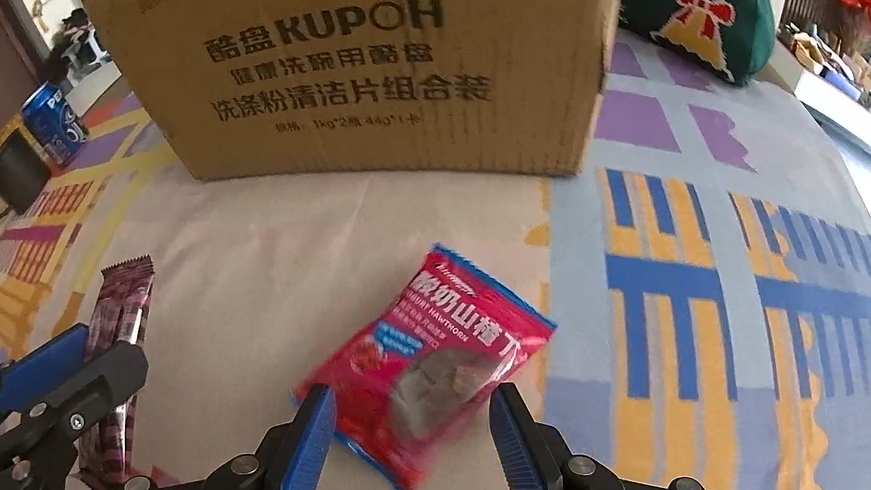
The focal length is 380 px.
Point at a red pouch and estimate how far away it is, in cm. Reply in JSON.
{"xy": [456, 332], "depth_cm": 12.5}
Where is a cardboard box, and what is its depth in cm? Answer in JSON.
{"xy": [367, 13], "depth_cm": 10.9}
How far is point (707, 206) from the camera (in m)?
0.152
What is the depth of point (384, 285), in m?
0.157
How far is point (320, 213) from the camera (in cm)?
18.2
